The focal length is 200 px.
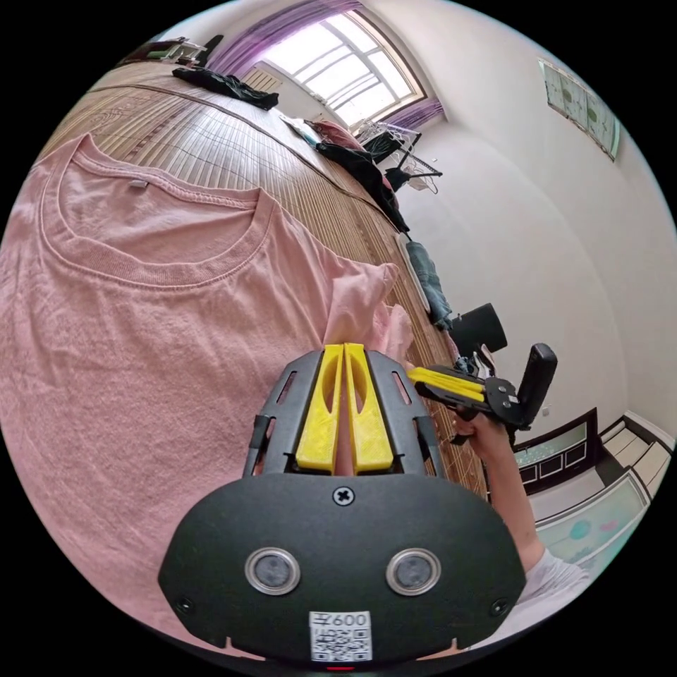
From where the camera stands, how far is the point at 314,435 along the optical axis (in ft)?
0.232

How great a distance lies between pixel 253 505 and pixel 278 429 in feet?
0.105

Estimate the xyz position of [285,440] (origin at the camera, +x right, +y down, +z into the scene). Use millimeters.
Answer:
(-21, 35, 67)

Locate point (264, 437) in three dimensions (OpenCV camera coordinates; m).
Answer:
(-0.031, 0.035, 0.069)

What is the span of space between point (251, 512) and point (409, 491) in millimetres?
44

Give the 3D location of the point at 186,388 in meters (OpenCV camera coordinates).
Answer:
(-0.089, 0.024, 0.091)

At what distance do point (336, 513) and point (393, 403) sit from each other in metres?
0.051

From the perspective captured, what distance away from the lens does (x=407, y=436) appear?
2.70 inches

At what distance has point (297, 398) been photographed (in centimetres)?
8.4

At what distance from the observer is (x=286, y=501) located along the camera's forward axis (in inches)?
1.70

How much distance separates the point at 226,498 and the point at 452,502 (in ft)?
0.212

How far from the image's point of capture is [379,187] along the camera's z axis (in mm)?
732

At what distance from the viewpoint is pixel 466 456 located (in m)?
0.441

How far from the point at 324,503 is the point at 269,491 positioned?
16 mm

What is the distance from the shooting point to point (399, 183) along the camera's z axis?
2042 millimetres

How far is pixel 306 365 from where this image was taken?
0.338 feet

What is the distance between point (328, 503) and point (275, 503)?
0.048 feet

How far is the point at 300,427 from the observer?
7.3cm
